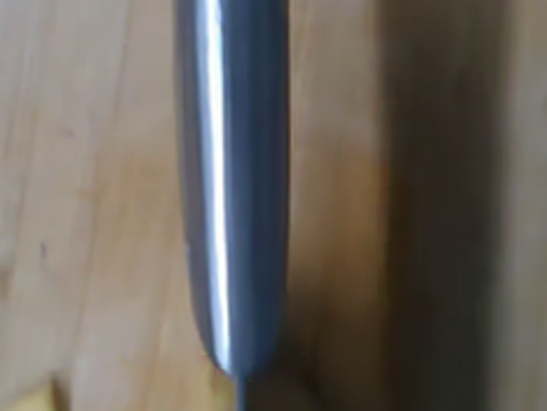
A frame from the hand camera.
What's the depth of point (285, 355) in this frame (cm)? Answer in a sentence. From the look of it, point (285, 355) is 28.3 cm from the camera.
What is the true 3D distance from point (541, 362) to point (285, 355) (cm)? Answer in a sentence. The actual distance between point (541, 362) and point (285, 355) is close to 6.9 cm.
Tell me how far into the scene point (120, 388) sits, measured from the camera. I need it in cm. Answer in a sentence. Point (120, 388) lies at roughly 27.7 cm from the camera.
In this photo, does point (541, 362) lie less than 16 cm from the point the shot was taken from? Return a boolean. False
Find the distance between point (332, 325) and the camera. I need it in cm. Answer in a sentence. The camera depth at point (332, 325) is 28.3 cm.
